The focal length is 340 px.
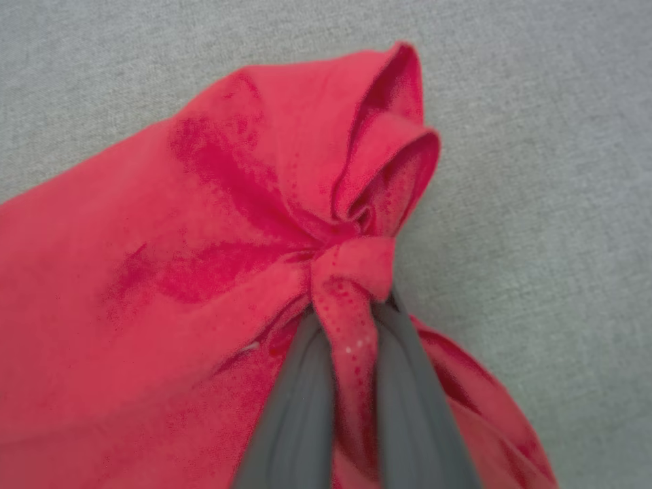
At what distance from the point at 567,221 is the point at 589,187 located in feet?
0.058

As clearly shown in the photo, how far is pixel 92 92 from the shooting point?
0.146 metres

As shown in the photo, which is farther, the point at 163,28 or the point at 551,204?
the point at 163,28

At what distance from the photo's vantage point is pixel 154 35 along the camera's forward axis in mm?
151

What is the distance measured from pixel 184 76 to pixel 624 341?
19.9cm

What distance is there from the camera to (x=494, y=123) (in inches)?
5.07

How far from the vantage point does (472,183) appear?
12.4 centimetres

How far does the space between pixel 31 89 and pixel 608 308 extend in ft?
0.825

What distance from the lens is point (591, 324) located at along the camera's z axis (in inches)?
4.35

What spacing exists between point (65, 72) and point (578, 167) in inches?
8.69

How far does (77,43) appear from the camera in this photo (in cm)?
15.5

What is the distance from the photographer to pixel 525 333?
11.2cm

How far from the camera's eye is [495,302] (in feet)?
0.377

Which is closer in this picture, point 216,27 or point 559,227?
point 559,227

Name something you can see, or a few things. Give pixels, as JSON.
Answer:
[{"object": "garment", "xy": [153, 272]}]

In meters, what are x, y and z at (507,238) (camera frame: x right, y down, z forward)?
(0.067, -0.002, 0.119)

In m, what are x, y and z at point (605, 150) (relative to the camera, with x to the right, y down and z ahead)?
(0.112, -0.038, 0.123)
